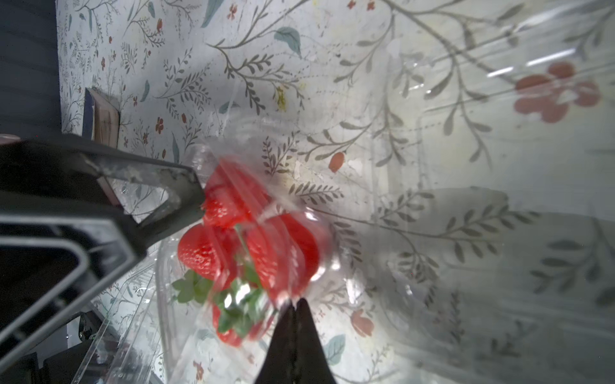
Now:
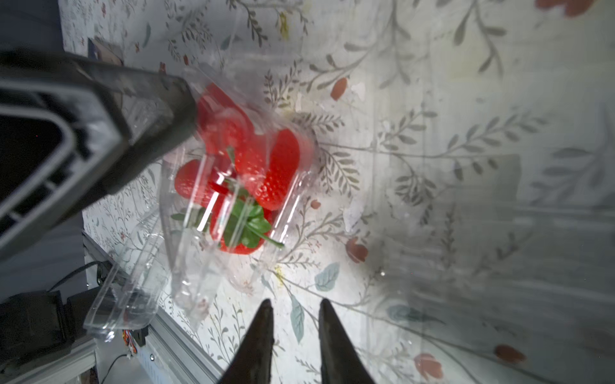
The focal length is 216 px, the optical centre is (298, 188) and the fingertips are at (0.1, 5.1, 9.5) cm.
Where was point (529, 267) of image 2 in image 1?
[539, 356]
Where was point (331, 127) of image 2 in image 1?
[330, 197]
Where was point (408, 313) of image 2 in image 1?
out of view
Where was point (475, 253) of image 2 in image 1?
[484, 336]
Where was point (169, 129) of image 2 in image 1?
[176, 213]
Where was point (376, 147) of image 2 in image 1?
[377, 221]
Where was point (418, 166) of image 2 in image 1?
[419, 244]
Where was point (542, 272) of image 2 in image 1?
[555, 361]
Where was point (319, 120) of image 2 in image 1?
[318, 189]
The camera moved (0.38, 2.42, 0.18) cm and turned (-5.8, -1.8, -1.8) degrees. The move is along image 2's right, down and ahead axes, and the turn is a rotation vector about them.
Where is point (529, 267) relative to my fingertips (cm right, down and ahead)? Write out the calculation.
Same point in image 1: (539, 356)
Lens distortion: small
Corrected for the turn = (539, 356) rotated by (5.8, 1.8, 1.8) degrees = (532, 335)
Disparity in y = 335 - 267 = 68 px
Pixels from centre = 335 - 188 = 147 px
Depth = (focal length × move down - pixels from centre × move ahead) / disparity = (216 × 2.42 - 147 × 0.18) / 68 = (522.72 - 26.46) / 68 = 496.26 / 68 = 7.3 cm
Right of the camera ≈ 7.8 cm
Down from the camera ≈ 2.5 cm
Offset = (right, down, depth) - fingertips = (7.8, 2.5, 7.3) - (0.1, 5.1, 9.5) = (7.7, -2.6, -2.2) cm
Between the fingers? no
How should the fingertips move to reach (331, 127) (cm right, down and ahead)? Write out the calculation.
Same point in image 1: (330, 197)
Lens distortion: small, but non-square pixels can throw off triangulation
Estimated depth ≈ 11.7 cm
Right of the camera ≈ 1.8 cm
Down from the camera ≈ -3.1 cm
Offset = (right, down, depth) - fingertips = (1.8, -3.1, 11.7) - (0.1, 5.1, 9.5) = (1.7, -8.2, 2.2) cm
Between the fingers? no
